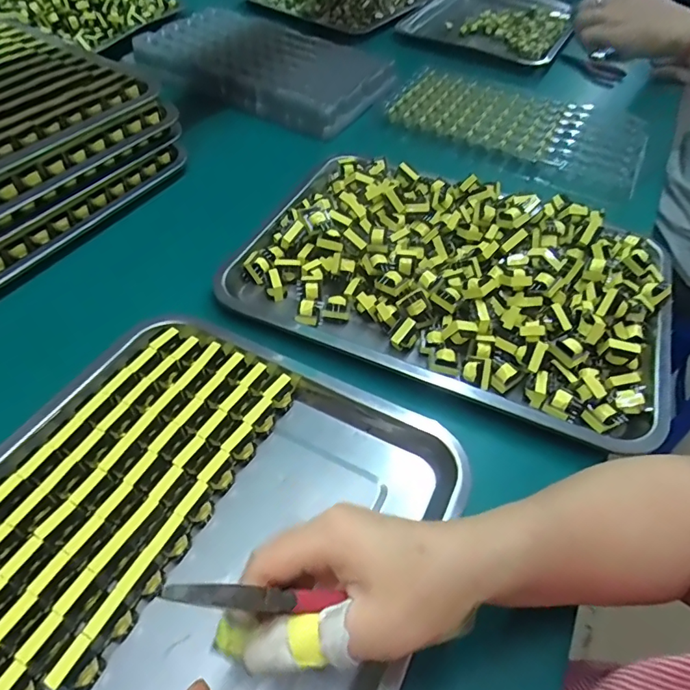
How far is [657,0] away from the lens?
1.986 ft

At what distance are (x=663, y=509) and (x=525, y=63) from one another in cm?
79.7

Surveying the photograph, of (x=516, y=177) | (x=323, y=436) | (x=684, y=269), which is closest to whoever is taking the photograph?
(x=323, y=436)

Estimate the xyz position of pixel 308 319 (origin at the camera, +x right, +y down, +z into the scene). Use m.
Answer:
(-0.032, -0.022, 0.433)

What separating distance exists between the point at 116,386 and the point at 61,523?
101 mm

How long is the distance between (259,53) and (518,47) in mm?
473

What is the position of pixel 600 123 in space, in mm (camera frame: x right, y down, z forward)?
(355, -308, 688)

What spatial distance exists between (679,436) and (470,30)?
3.432ft

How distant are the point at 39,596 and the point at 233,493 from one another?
0.124m

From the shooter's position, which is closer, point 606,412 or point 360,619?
point 360,619

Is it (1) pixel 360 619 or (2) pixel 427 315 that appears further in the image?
(2) pixel 427 315

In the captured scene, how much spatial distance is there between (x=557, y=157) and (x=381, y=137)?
232 mm

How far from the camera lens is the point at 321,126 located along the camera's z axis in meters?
0.653

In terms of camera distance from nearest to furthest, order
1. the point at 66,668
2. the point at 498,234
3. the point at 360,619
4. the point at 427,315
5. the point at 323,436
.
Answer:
the point at 360,619, the point at 66,668, the point at 323,436, the point at 427,315, the point at 498,234

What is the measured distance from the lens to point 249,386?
36.9cm

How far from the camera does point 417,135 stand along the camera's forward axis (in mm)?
673

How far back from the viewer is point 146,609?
29.7cm

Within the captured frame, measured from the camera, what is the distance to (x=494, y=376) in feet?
1.311

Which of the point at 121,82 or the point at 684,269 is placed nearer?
the point at 121,82

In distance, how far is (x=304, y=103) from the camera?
651 mm

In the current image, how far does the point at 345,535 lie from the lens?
22.1cm

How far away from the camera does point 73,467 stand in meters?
0.327

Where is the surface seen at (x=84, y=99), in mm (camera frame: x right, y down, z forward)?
(-254, -239, 483)
